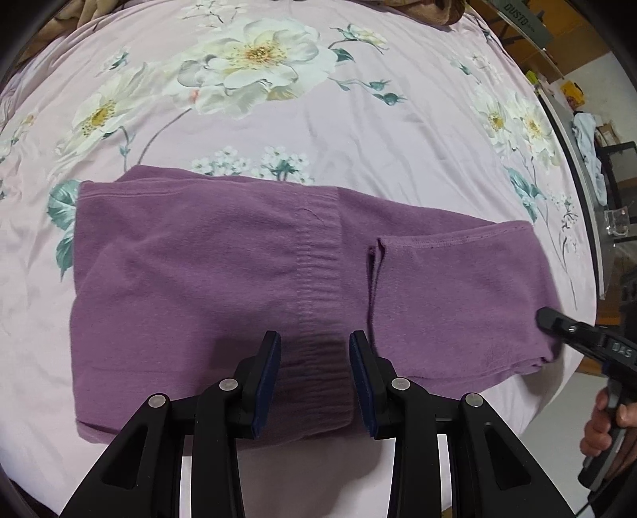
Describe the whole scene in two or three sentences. A partly folded purple garment lies on a pale pink sheet printed with white flowers and green leaves. Black gripper fingers reach in from the bottom edge, and a hand holding another black device is visible at the right. Some brown fabric sits at the top edge, and assorted items are in the background at the upper right.
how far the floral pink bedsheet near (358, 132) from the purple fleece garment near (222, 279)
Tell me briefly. Around 0.189 m, point to point.
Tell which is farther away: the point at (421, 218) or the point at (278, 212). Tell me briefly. Probably the point at (421, 218).
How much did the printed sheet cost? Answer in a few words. Can't tell from the photo.
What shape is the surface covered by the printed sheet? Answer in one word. Round
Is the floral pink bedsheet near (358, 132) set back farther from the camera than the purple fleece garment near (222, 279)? yep
